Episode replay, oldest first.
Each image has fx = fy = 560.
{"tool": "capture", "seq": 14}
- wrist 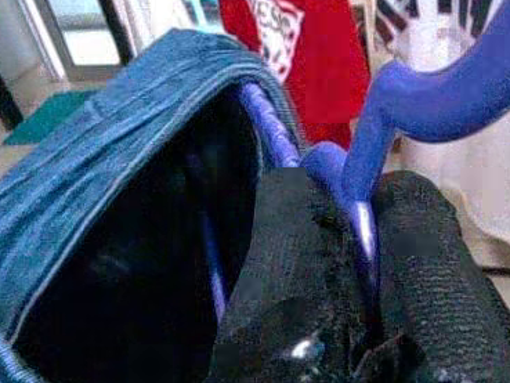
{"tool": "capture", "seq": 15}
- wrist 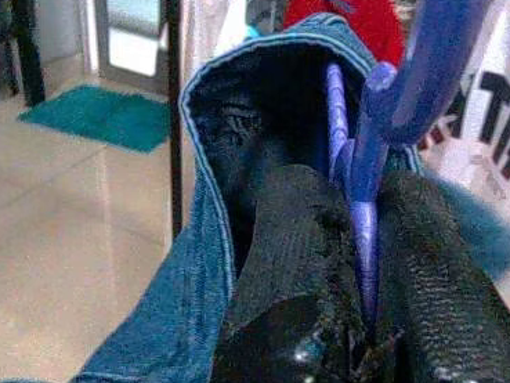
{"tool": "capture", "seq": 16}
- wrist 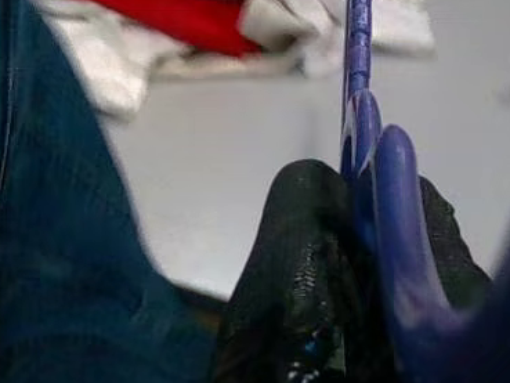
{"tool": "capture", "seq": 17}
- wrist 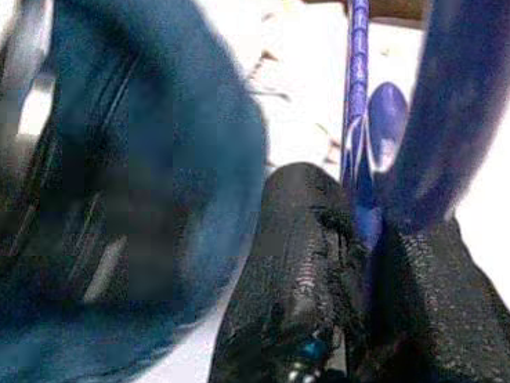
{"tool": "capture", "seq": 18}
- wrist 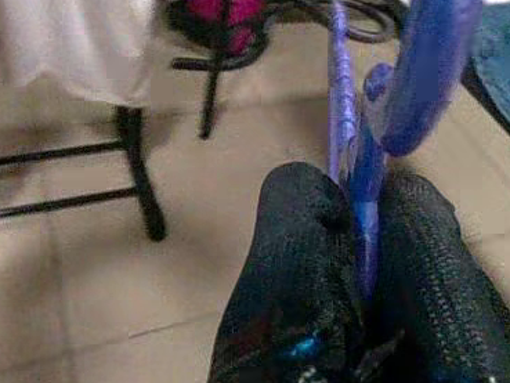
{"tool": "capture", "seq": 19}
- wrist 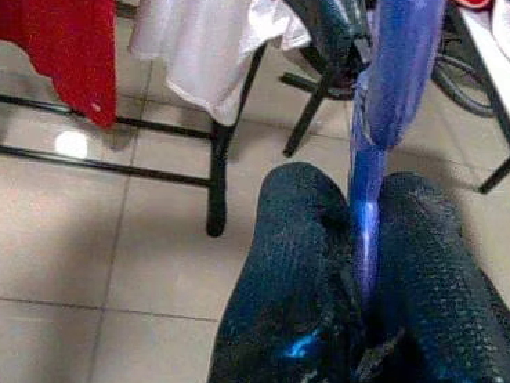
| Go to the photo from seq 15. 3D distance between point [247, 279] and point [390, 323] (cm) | 2 |
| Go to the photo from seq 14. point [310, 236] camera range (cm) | 7 |
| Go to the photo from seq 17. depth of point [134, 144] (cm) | 24 |
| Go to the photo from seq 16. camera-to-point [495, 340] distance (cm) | 6 |
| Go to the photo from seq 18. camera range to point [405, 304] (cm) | 6 |
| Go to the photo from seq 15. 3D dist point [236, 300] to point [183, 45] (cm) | 85 |
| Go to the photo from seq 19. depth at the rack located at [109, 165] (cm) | 110 |
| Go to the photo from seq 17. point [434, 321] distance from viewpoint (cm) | 6 |
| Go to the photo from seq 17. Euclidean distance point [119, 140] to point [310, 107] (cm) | 18 |
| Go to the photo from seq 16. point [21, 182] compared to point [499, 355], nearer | point [499, 355] |
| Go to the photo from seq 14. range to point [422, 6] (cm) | 71 |
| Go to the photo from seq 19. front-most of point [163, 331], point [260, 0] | point [260, 0] |
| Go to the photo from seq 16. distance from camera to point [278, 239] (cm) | 7 |
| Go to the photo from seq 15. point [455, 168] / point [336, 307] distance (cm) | 77 |
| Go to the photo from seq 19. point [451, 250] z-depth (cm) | 7 |
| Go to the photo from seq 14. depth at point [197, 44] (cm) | 17 |
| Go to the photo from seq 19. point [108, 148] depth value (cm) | 113 |
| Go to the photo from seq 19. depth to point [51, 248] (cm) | 98 |
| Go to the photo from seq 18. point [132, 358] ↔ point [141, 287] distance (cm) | 12 |
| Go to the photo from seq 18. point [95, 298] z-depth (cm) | 95 |
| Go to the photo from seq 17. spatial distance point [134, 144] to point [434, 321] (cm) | 20 |
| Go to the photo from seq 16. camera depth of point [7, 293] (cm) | 26 |
